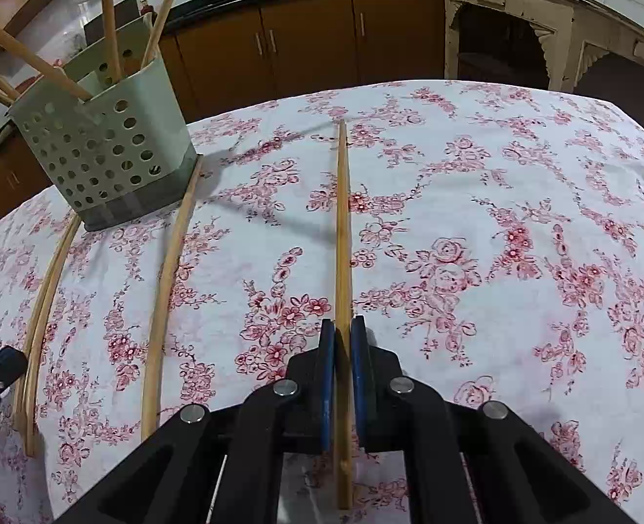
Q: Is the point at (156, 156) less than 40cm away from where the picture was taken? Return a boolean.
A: true
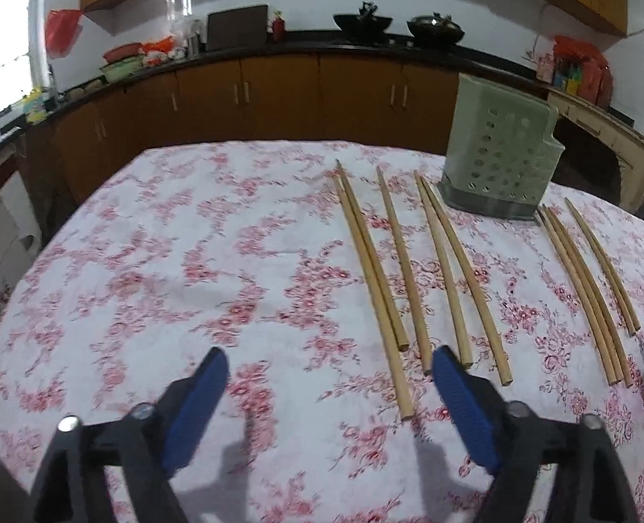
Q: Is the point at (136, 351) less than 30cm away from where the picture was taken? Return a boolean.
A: true
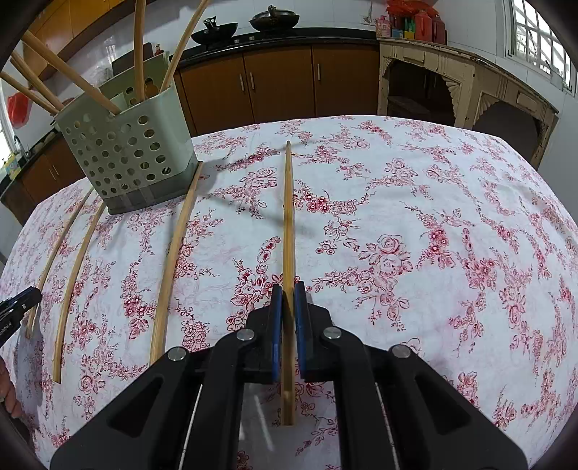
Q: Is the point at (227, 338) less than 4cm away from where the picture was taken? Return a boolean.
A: false
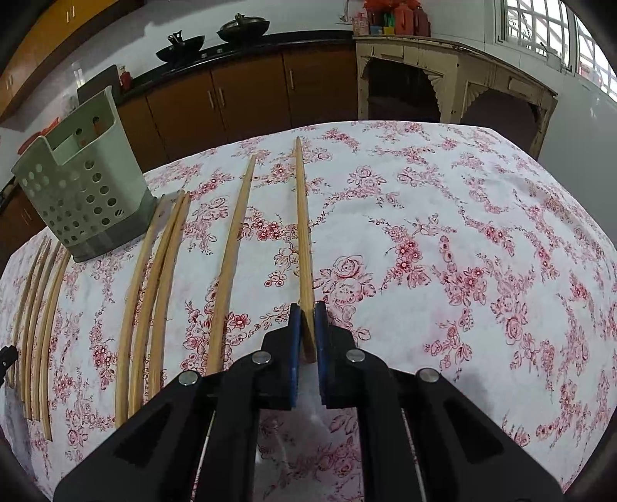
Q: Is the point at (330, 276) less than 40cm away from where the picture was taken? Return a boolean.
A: true
